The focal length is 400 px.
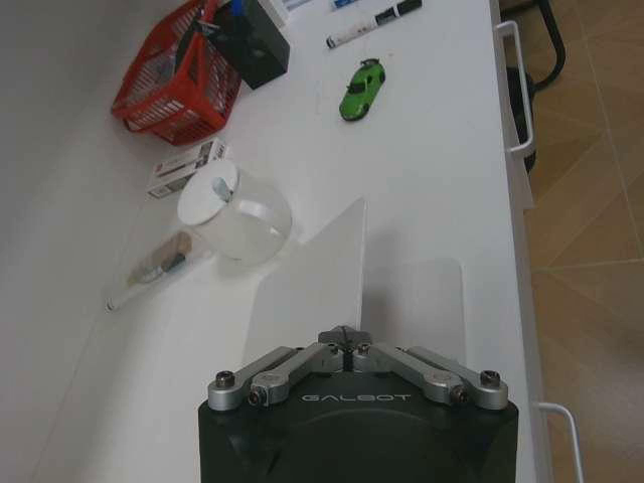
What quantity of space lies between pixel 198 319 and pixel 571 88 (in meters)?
1.372

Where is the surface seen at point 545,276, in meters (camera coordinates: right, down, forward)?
(0.580, 0.074, 1.028)

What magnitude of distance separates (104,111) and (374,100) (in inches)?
18.05

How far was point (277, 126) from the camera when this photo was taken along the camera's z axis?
578 mm

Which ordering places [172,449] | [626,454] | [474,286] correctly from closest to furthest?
1. [474,286]
2. [172,449]
3. [626,454]

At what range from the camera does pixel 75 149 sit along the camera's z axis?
0.602 meters

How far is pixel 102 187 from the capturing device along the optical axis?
0.630 meters

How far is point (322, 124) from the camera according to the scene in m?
0.522

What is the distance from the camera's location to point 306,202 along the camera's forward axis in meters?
0.468

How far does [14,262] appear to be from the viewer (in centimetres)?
51.5

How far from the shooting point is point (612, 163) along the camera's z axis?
1093mm

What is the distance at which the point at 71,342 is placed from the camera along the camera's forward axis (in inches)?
22.13

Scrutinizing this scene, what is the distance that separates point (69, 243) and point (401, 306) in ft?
1.657

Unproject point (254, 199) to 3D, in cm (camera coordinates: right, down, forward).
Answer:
(-7.2, -5.0, 41.0)

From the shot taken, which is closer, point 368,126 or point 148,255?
point 368,126

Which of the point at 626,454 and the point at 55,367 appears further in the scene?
the point at 626,454

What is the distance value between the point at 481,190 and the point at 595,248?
0.862 meters

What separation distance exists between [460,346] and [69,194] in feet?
1.911

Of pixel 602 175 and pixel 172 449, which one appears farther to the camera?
pixel 602 175

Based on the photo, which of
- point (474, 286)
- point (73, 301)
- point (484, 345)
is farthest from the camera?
point (73, 301)

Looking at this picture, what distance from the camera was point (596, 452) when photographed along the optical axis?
0.815m

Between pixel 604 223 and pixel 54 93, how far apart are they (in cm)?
123.1

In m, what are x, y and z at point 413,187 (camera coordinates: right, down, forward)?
(0.089, -0.060, 0.395)
